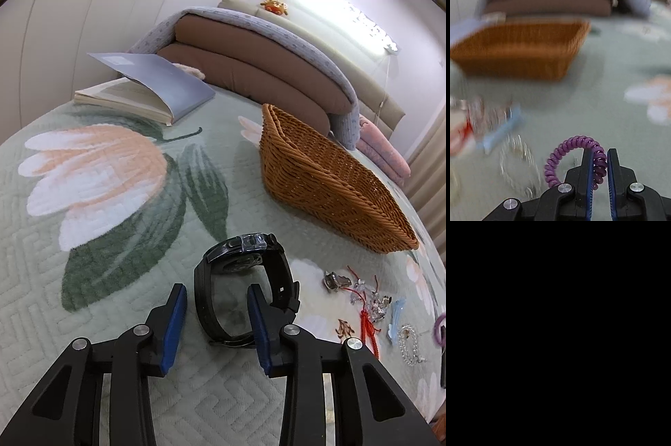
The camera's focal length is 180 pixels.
Operator: Find the depth of point (475, 123). [cm] Just the number.
Robot: 23.7
Operator: How far is point (604, 85) from me, looking through this camera? [cm] Just the number.
Robot: 27.5
Operator: Looking at this photo, what's the depth of point (604, 216)? [cm] Just the number.
Robot: 13.3
Operator: Estimate depth: point (579, 184). [cm] Just the number.
Robot: 8.7
Operator: distance from camera to point (653, 6)? [cm] Just the number.
Robot: 101.1
